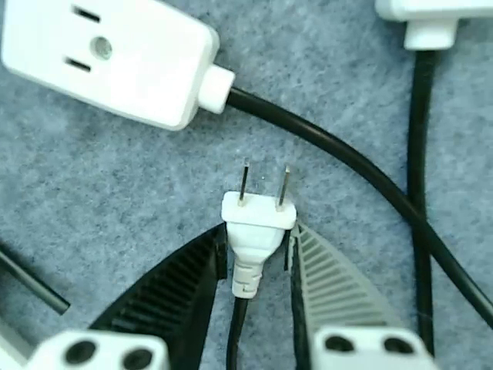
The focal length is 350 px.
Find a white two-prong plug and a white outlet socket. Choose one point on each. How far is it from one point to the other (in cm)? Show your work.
White two-prong plug: at (259, 216), depth ≈ 11.2 cm
White outlet socket: at (108, 50), depth ≈ 8.7 cm
Offset in the image plane ≈ 5.8 cm
Depth offset = 11.2 - 8.7 = 2.5 cm
Total distance = sqrt(offset in the image plane^2 + depth offset^2) = sqrt(5.8^2 + 2.5^2) = 6.3 cm
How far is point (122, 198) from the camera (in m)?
0.12
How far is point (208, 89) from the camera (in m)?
0.09
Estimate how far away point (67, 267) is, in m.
0.14
